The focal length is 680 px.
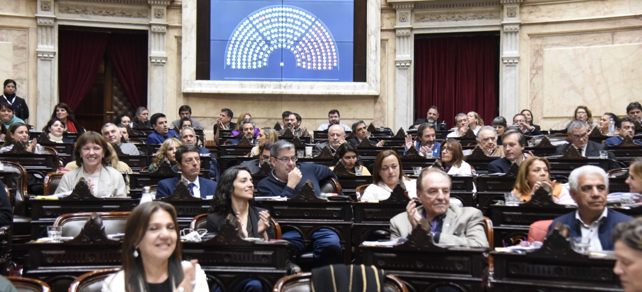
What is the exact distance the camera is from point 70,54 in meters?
12.2

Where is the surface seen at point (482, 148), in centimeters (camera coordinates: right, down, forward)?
(167, 2, 699)

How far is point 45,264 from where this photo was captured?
138 inches

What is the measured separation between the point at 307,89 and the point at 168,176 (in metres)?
6.19

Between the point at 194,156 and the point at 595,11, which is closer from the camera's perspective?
the point at 194,156

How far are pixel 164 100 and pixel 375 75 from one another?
3.72m

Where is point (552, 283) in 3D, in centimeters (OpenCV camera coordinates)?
(103, 61, 303)

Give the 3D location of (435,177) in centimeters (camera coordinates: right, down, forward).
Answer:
(63, 18, 376)

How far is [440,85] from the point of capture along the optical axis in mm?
12477

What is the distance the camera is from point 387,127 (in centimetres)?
1138

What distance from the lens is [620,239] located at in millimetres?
2113

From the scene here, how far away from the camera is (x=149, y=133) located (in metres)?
10.1

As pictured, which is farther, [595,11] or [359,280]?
[595,11]

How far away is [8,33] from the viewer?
1130 cm

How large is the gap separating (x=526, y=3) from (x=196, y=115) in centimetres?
600

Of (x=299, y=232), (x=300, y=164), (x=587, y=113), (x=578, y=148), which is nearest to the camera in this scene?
(x=299, y=232)

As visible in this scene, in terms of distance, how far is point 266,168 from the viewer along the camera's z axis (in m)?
6.09

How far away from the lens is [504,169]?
19.8 feet

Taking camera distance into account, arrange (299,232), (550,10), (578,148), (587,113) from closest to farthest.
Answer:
(299,232) → (578,148) → (587,113) → (550,10)

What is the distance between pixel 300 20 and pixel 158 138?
13.4ft

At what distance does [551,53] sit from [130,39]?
7456 millimetres

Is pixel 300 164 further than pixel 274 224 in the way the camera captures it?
Yes

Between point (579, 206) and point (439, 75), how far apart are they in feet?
29.4
